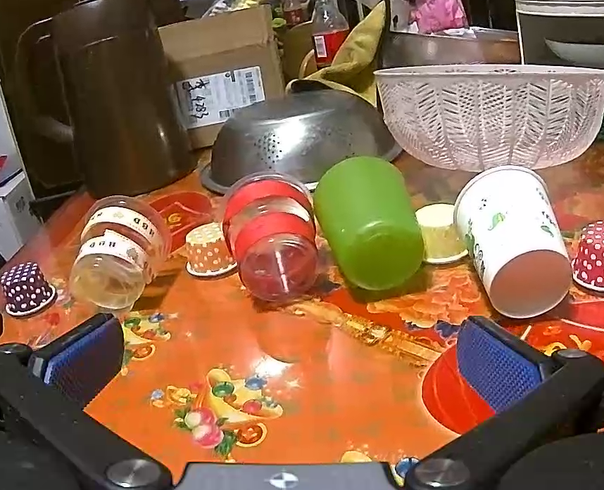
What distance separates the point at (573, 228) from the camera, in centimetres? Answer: Roughly 36.7 cm.
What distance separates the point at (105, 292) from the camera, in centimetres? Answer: Roughly 36.5 cm.
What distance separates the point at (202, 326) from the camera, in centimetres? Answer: Roughly 34.9 cm.
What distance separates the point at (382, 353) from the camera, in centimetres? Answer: Roughly 29.3 cm.
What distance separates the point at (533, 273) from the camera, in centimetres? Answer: Roughly 26.4 cm.
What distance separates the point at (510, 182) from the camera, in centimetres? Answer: Roughly 30.3 cm.
